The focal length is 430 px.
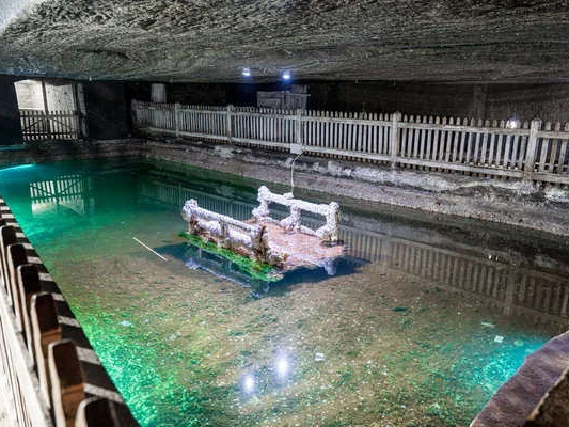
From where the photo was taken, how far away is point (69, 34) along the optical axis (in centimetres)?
384

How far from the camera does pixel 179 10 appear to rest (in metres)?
2.73

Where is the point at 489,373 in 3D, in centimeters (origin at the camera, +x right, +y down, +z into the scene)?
(205, 159, 423)

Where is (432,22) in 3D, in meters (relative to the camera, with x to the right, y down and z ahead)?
(1.13, -1.45, 3.24)

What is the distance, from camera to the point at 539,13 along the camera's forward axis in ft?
9.22

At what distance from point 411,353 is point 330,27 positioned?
11.0ft

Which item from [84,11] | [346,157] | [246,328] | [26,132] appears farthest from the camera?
[26,132]

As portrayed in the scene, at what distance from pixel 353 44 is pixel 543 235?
5.91 metres

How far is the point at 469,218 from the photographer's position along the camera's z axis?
364 inches

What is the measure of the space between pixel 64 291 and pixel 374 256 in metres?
4.77

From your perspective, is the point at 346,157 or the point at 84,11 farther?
the point at 346,157

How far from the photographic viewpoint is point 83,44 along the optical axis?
4.69 meters

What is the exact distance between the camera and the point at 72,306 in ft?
18.0

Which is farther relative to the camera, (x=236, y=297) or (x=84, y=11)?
(x=236, y=297)

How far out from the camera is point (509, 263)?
22.8 feet

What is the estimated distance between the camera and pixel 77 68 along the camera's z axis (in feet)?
27.1

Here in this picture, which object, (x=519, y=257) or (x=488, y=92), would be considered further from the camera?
(x=488, y=92)

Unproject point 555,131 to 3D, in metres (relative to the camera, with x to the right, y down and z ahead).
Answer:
(5.36, -1.61, 8.35)

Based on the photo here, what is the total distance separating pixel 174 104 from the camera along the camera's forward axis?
17.1 metres

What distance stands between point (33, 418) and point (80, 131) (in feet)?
60.2

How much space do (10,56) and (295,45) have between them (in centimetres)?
375

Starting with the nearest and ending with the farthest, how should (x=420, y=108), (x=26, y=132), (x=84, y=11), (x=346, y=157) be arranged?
(x=84, y=11) → (x=346, y=157) → (x=420, y=108) → (x=26, y=132)

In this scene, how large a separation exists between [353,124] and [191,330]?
8.12 m
